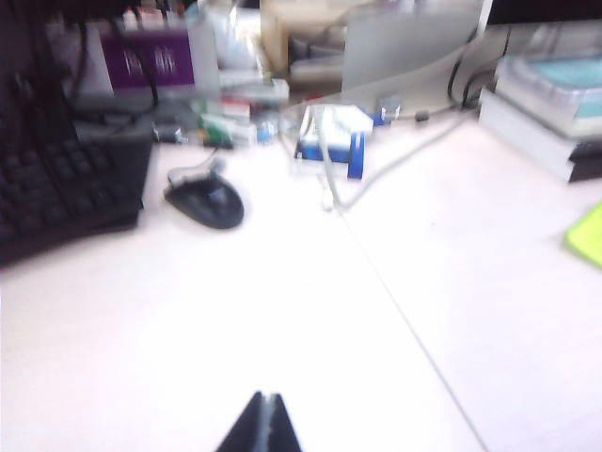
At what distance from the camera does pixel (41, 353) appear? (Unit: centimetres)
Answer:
35.4 cm
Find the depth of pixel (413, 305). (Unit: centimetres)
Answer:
40.5 cm
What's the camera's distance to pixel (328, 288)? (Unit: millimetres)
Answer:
419 mm
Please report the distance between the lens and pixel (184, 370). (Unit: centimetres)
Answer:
34.5 cm
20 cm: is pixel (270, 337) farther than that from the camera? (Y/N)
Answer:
Y
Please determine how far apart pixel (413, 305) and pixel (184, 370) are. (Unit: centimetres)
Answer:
21.2 cm
